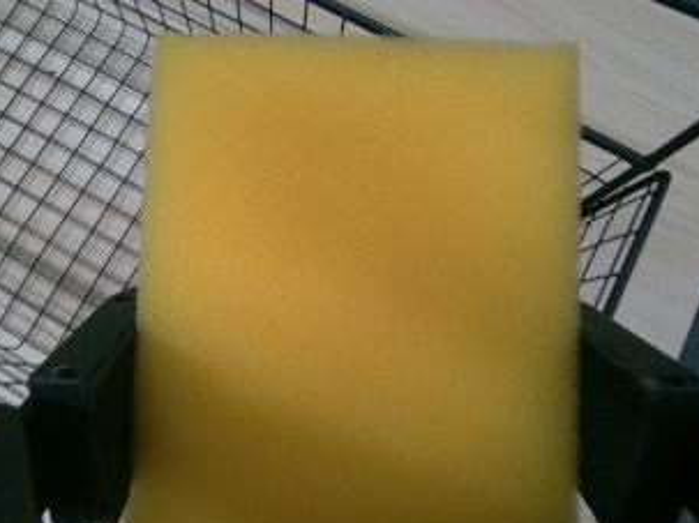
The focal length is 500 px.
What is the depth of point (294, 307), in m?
0.074
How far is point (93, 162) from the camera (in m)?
0.216
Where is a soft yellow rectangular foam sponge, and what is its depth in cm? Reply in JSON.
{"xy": [356, 383], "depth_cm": 7.4}
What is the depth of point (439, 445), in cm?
7.3
